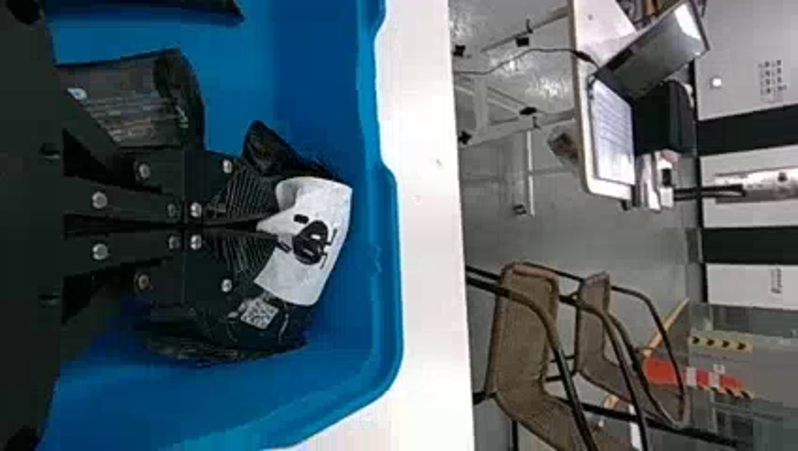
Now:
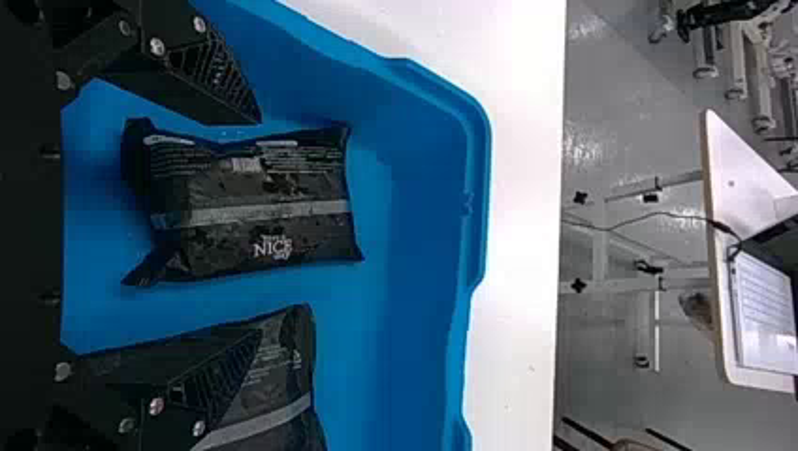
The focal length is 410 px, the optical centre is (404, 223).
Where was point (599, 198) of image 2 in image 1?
[476, 50]
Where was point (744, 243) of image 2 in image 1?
[600, 71]
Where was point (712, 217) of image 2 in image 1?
[575, 48]
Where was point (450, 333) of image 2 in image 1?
[358, 79]
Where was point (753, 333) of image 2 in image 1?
[606, 150]
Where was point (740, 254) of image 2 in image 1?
[597, 82]
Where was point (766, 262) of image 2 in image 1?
[615, 90]
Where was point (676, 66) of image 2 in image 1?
out of view
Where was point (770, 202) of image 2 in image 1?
[618, 38]
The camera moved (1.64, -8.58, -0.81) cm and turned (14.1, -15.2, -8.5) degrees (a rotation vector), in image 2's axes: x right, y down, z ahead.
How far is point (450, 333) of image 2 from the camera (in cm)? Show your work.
Match in image 1: (358, 79)
Lens distortion: small
Without the rotation = (358, 79) rotated by (-14.1, 15.2, 8.5) degrees = (481, 188)
Parallax in y = 188 - 333 = -145 px
Pixels from centre = 188 - 223 = -35 px
Depth = (focal length * move down - pixels from centre * move ahead) / parallax = (410 * (-8.58) - (-35) * (-0.81)) / (-145) = (-3517.8 - 28.35) / (-145) = -3546.15 / (-145) = 24.5 cm
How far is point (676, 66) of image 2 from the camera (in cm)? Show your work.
Match in image 1: out of view, so can't triangulate
Depth by eye: about 268.8 cm
